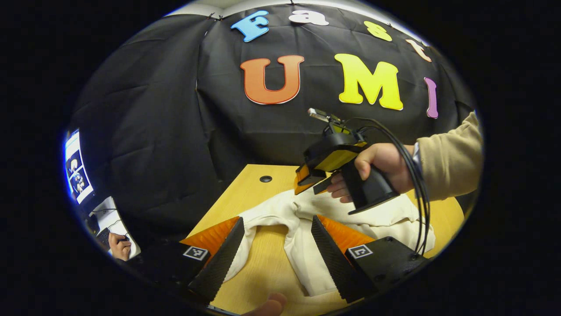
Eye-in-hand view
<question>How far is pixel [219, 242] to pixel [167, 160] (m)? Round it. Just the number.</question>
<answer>0.69</answer>
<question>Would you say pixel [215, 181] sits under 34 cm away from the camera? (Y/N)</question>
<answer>N</answer>
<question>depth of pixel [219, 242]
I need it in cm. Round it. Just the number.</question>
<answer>9</answer>
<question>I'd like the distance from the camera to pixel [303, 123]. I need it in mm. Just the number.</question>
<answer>585</answer>
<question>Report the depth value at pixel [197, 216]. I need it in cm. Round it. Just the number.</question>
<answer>73</answer>
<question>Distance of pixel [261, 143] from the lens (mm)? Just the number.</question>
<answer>671</answer>
